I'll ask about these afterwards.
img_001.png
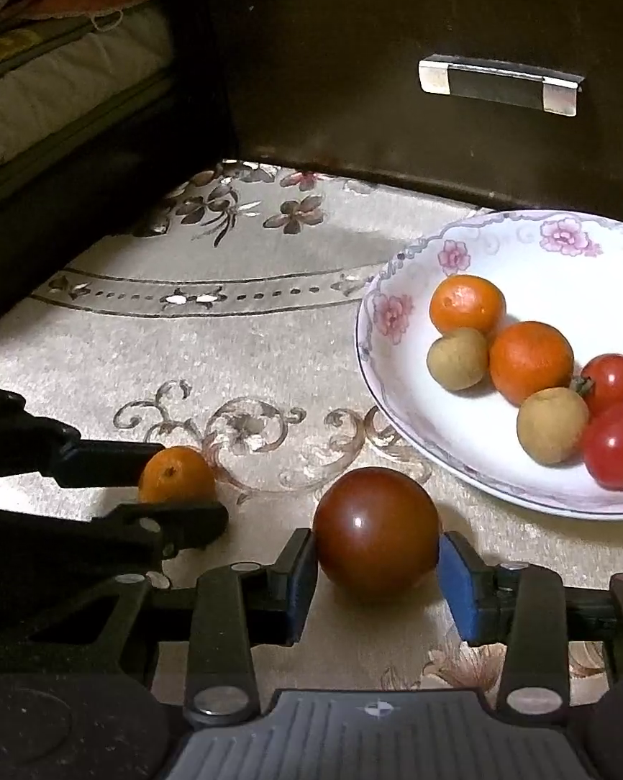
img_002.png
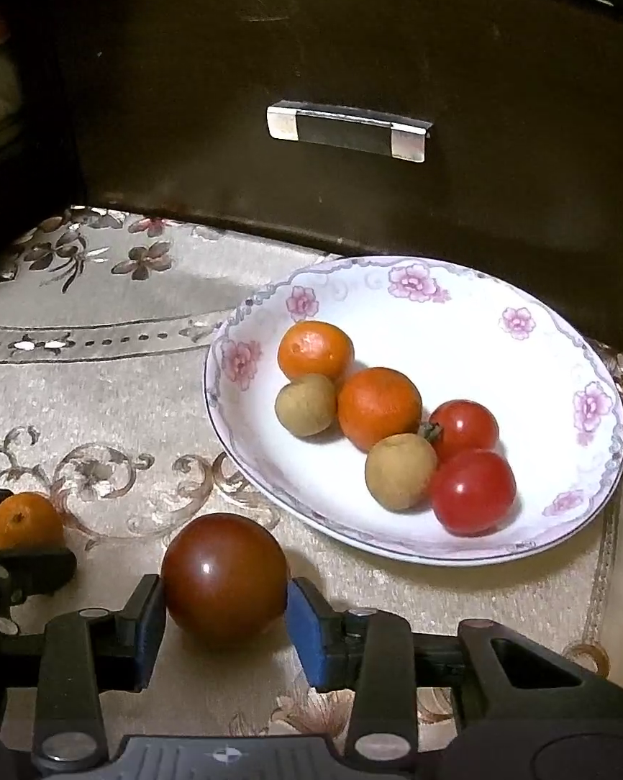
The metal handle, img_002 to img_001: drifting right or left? Right.
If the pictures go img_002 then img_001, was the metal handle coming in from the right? No.
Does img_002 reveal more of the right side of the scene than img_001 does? Yes.
